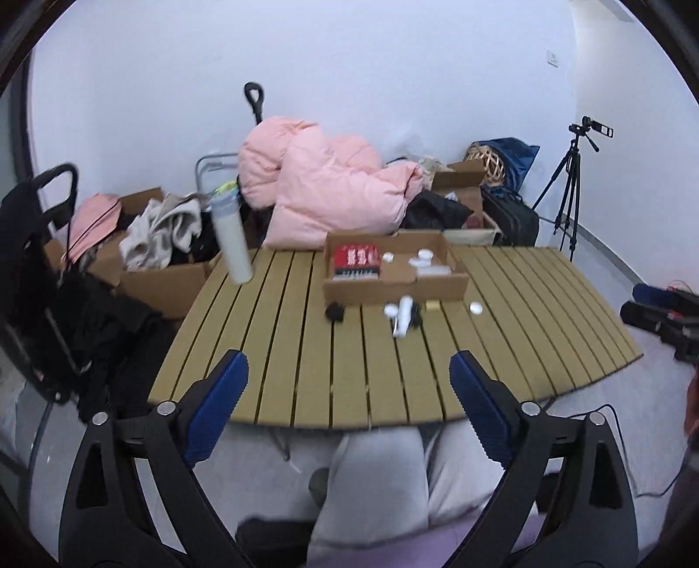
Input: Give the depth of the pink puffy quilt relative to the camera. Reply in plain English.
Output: Close to 66.8cm.
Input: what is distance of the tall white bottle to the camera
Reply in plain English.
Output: Maybe 56.0cm.
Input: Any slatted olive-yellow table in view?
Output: yes
